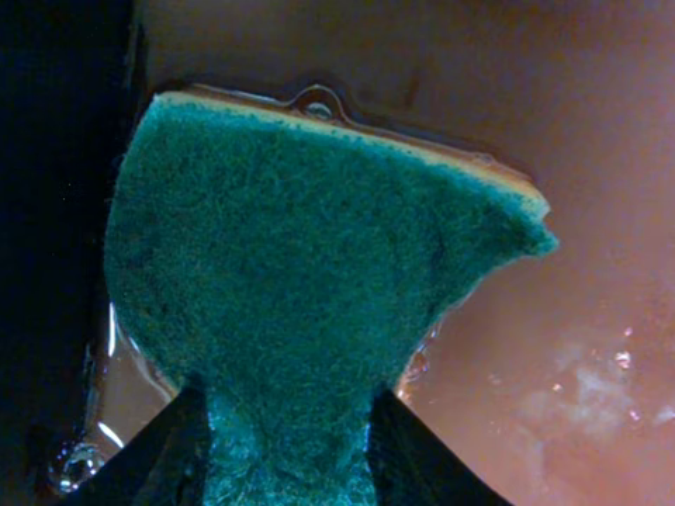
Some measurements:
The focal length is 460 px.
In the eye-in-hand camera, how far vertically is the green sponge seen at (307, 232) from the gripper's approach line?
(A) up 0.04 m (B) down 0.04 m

A

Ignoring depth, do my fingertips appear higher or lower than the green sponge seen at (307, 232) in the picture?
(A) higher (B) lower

B

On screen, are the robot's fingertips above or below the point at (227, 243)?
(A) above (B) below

B

